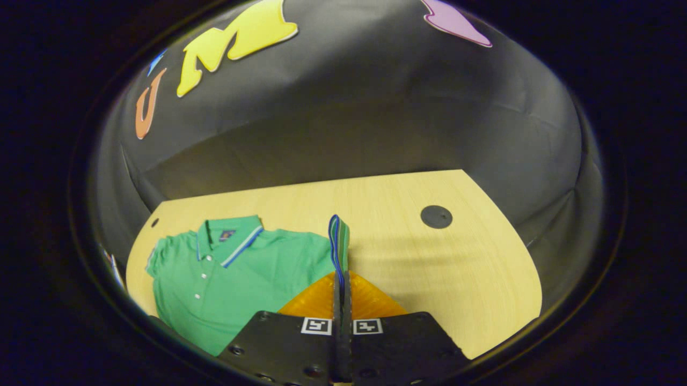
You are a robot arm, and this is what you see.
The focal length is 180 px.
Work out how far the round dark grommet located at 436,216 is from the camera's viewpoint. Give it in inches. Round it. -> About 10 inches from the camera.
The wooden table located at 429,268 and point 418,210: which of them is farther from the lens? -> Point 418,210.
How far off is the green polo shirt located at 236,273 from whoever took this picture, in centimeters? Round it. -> Maybe 19 centimeters.
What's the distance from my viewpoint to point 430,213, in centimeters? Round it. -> Depth: 26 centimeters.
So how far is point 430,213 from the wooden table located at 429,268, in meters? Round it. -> Estimated: 0.11 meters.
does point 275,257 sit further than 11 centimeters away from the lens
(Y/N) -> Y
